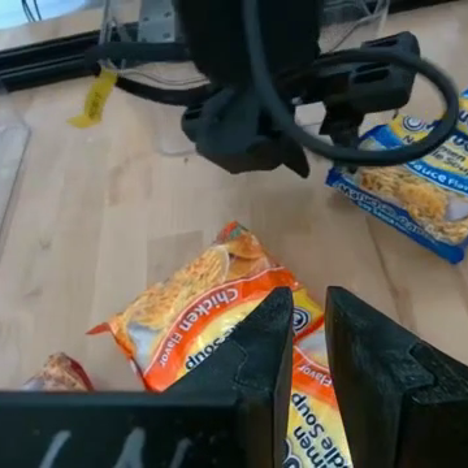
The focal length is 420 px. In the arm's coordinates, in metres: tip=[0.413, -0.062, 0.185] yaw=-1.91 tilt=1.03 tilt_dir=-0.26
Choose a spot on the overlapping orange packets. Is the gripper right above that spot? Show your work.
Overlapping orange packets: pixel (196, 297)
Going straight down, the gripper lands at: (332, 447)
Gap right in the image ≈ -0.086 m
Gap up in the image ≈ 0.098 m
Image right, in the arm's axes = (cos(yaw), sin(yaw)) = (cos(-1.91), sin(-1.91)) = (-0.333, -0.943)
Image up, in the arm's axes = (-sin(yaw), cos(yaw)) = (0.943, -0.333)
Move = gap right · image right + gap up · image up = -0.086 · (-0.333, -0.943) + 0.098 · (0.943, -0.333) = (0.121, 0.048) m
Goal = tip + move = (0.413, -0.062) + (0.121, 0.048) = (0.534, -0.014) m
Length of the move = √(0.121² + 0.048²) = 0.130 m
Lined up (within 0.02 m)? 0.130 ≥ 0.02, so no
